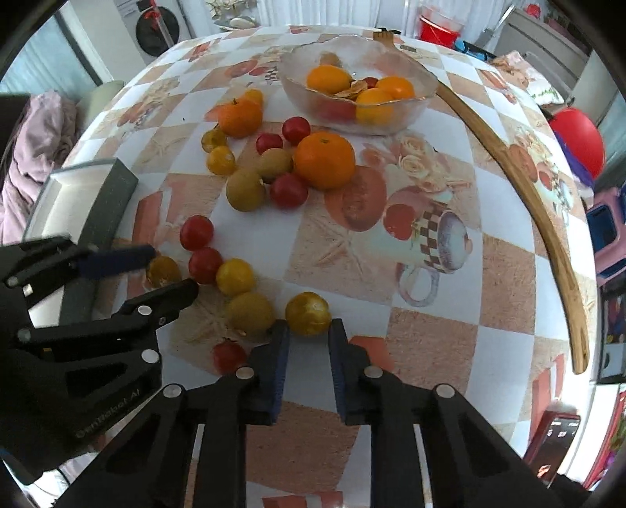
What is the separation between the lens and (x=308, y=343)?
0.13m

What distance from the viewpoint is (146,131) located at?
0.20 meters

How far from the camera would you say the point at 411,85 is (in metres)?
0.14

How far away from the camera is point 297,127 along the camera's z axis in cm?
15.4

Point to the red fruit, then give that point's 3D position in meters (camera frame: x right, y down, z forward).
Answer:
[229, 356], at (-0.040, 0.046, 0.115)

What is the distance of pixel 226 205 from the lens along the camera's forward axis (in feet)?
0.52

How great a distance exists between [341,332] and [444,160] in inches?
6.28

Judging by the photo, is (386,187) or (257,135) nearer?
(386,187)

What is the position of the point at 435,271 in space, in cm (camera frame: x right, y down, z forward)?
(7.9, 0.3, 13.4)

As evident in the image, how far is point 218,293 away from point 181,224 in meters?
0.06

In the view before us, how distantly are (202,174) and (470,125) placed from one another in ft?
0.83

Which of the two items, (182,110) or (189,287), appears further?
(182,110)

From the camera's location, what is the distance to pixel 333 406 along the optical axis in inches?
4.60

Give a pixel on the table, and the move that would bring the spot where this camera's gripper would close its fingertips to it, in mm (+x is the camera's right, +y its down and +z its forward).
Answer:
(508, 273), offset (145, -32, 0)

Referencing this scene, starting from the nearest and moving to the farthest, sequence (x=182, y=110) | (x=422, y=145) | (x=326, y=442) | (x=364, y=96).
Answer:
1. (x=326, y=442)
2. (x=364, y=96)
3. (x=422, y=145)
4. (x=182, y=110)

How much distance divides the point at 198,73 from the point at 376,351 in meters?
0.39

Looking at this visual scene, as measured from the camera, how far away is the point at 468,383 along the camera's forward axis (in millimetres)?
112

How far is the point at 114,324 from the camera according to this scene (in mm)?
72

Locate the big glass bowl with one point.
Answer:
(358,84)

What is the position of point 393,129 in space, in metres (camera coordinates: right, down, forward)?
(0.067, -0.106, 0.155)
